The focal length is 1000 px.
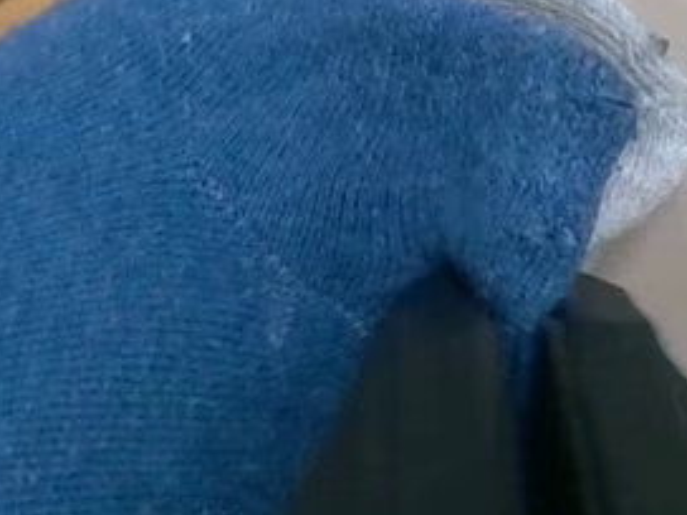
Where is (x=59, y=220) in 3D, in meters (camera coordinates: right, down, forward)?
(-0.031, -0.004, 0.111)

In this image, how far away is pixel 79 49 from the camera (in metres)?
0.120

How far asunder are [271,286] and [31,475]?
0.029 m

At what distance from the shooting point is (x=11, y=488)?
0.323 feet

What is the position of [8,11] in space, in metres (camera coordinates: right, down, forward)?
(-0.054, -0.040, 0.161)

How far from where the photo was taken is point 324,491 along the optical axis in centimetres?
6.6

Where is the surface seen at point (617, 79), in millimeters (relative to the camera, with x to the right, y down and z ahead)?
(29, -19, 104)

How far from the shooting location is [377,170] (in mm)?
98

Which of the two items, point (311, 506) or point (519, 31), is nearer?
point (311, 506)

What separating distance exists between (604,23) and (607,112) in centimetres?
1.9

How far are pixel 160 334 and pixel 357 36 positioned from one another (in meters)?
0.038

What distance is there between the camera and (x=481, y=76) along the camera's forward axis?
9.9 cm

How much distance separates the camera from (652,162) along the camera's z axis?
4.17 inches

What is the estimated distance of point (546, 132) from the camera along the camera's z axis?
0.094m

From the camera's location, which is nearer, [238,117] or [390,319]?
[390,319]

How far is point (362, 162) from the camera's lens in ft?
0.328

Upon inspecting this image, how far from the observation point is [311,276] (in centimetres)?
9.8

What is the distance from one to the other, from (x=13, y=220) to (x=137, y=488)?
36 mm

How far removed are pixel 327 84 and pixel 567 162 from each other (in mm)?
29
